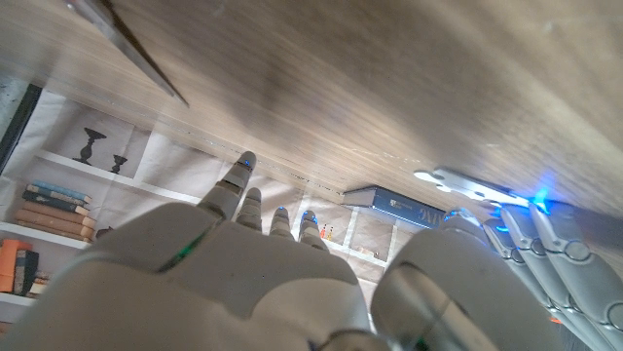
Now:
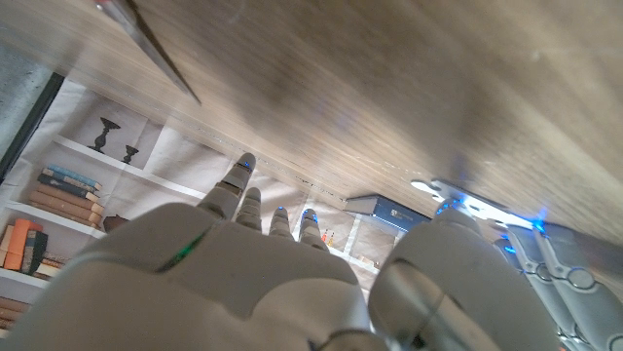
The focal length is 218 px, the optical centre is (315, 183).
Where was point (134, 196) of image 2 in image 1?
[126, 206]
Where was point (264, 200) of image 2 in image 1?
[263, 199]
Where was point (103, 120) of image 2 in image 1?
[87, 130]
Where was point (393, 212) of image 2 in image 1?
[392, 202]
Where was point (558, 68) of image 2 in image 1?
[571, 39]
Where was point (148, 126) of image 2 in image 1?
[135, 133]
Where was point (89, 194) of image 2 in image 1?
[78, 208]
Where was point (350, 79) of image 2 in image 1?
[347, 67]
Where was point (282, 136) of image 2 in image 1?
[276, 133]
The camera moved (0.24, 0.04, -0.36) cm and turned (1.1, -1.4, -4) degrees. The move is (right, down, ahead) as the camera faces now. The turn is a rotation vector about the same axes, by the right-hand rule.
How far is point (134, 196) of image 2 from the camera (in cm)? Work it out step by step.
Same point in image 1: (126, 206)
Lens distortion: small
Corrected for the turn = (126, 206) rotated by (-1.1, 1.4, 4) degrees = (134, 197)
Disparity in y = 197 - 196 = 1 px, too small to triangulate
Depth ≈ 56.8 cm
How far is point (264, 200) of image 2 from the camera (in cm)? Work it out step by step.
Same point in image 1: (263, 199)
Lens distortion: small
Corrected for the turn = (263, 199) rotated by (-1.1, 1.4, 4) degrees = (267, 200)
Disparity in x = 267 - 264 = 3 px, too small to triangulate
Depth ≈ 64.6 cm
